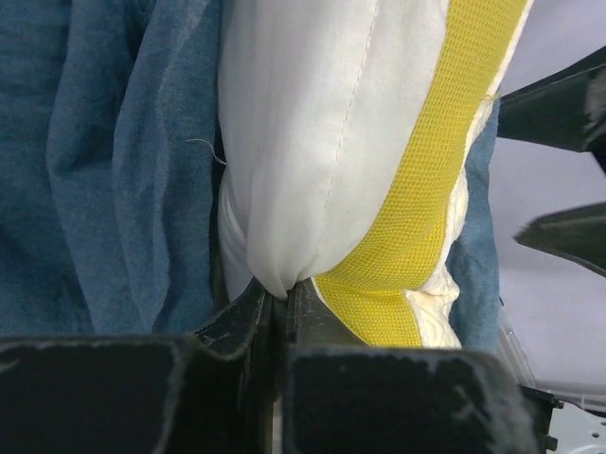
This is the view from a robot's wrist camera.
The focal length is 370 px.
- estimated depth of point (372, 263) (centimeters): 12.7
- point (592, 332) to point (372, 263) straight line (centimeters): 69.6
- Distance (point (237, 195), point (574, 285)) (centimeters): 67.0
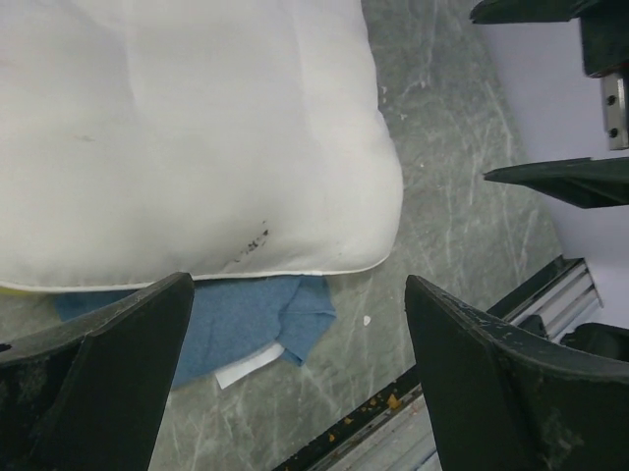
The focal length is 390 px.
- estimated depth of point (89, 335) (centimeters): 8.7
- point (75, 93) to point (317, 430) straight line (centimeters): 32.9
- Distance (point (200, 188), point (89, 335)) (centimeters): 15.2
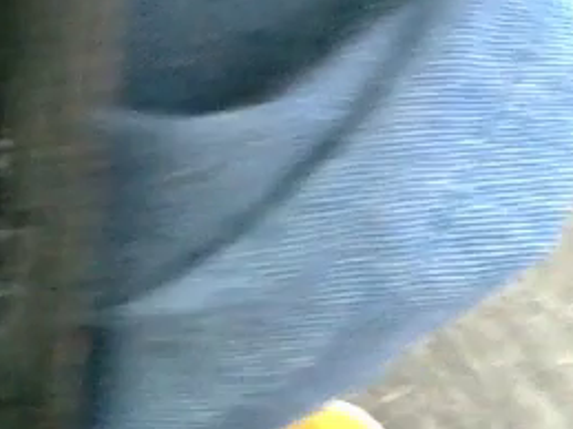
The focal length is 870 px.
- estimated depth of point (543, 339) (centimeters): 45.7
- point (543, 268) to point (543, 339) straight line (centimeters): 3.9
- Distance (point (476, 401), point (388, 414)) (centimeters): 4.8
